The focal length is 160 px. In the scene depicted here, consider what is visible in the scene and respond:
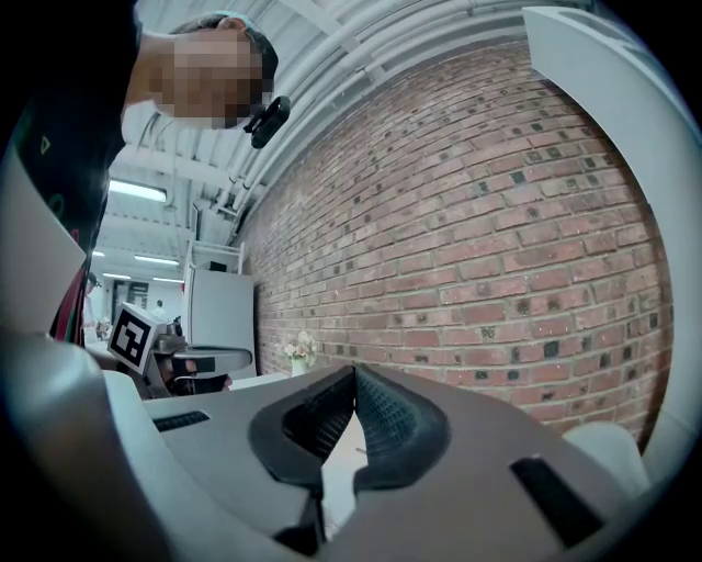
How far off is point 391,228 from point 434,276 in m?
0.246

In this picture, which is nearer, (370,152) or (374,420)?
(374,420)

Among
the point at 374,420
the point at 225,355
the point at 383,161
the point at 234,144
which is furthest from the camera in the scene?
the point at 234,144

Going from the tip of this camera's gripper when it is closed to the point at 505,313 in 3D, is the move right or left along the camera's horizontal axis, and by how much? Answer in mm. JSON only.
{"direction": "right", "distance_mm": 412}

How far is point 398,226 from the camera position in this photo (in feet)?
1.923

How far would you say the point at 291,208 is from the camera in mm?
1208

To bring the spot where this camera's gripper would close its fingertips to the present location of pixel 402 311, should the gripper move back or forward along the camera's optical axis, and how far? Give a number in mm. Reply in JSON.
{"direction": "forward", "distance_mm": 439}

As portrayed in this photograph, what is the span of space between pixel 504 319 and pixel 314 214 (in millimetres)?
1030

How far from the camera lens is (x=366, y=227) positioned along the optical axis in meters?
0.681

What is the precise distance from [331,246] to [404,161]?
50.9cm

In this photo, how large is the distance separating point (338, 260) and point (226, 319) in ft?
3.651

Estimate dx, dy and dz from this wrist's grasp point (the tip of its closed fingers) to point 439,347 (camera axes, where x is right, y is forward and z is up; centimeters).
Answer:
(27.0, 34.3, -14.7)

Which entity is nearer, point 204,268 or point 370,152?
point 370,152

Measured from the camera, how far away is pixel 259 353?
4.479 ft

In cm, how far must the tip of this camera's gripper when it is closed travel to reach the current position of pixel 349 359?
63.1

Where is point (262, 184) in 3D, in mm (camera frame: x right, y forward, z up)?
(-1198, 1879, 1290)

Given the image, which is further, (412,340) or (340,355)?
(340,355)

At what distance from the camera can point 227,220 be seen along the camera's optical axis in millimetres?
2188

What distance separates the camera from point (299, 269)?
99.8cm

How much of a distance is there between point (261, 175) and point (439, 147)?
1.666 metres

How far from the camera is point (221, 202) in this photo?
1.801 metres

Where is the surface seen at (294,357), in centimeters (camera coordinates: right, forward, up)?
(-24.4, 64.4, -32.0)

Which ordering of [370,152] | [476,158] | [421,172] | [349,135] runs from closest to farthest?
[476,158] < [421,172] < [370,152] < [349,135]

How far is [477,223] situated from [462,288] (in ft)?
0.656

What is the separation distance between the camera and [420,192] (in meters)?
0.536

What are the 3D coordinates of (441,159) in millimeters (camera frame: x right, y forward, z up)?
(328, 487, 448)

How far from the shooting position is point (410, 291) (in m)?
0.534
